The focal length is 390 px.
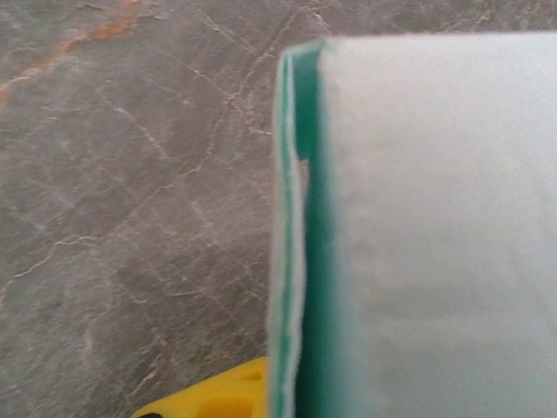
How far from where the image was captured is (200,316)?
0.118 meters

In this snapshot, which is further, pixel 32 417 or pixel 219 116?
pixel 219 116

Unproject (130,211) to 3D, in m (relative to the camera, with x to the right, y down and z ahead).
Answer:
(-0.045, 0.001, 0.119)

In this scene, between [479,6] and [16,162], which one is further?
[479,6]

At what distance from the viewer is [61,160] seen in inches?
4.60

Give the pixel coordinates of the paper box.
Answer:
(450,261)

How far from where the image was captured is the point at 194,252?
0.398 ft

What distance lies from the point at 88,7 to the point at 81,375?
113mm

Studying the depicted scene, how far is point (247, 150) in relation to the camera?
13.2cm

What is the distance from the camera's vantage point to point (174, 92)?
13.0 cm

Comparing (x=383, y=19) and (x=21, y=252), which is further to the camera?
(x=383, y=19)

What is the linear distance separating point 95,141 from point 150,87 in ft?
0.082

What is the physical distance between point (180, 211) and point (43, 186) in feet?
0.130

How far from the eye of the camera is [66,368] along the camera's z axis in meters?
0.106

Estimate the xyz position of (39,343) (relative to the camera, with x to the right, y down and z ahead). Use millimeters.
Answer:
(-66, 37, 106)

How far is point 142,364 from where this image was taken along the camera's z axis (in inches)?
4.38

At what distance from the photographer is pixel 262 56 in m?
0.141

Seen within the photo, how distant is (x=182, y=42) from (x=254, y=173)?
0.051 metres
